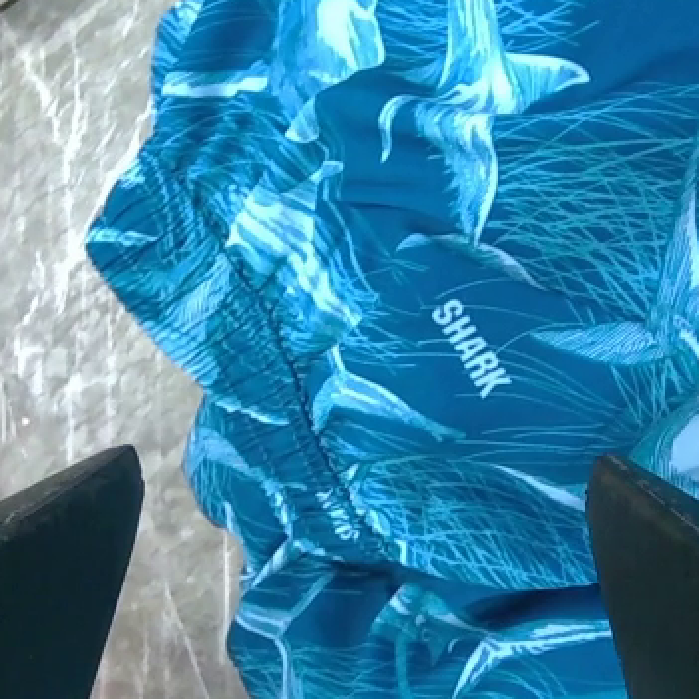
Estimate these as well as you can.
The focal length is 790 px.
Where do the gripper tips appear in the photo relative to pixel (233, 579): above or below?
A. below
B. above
B.
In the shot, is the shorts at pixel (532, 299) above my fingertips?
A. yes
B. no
A.
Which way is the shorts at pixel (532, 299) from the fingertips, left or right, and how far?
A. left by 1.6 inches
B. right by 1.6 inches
B.
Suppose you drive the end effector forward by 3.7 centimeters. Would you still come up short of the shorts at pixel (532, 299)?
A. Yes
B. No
A.
